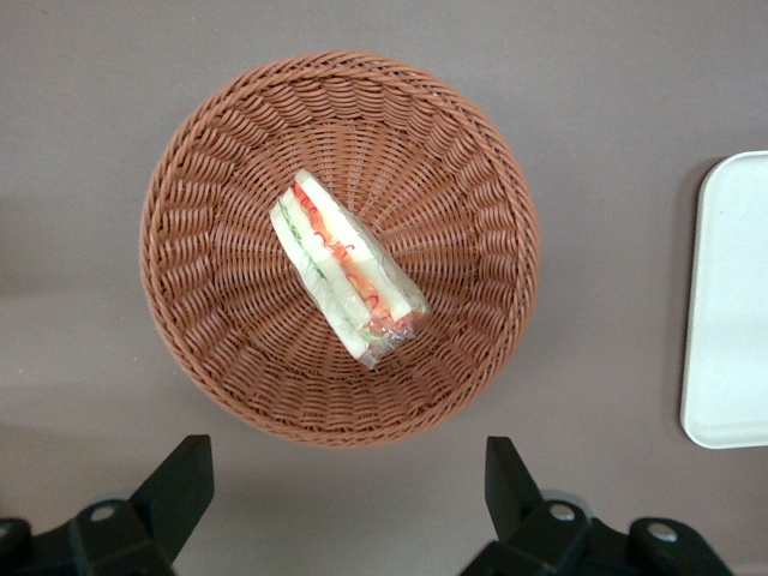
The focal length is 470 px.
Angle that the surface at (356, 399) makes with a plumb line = 30°
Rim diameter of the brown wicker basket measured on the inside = 27.1 cm
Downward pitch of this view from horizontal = 78°
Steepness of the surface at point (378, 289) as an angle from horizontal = 38°
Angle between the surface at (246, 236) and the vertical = 79°
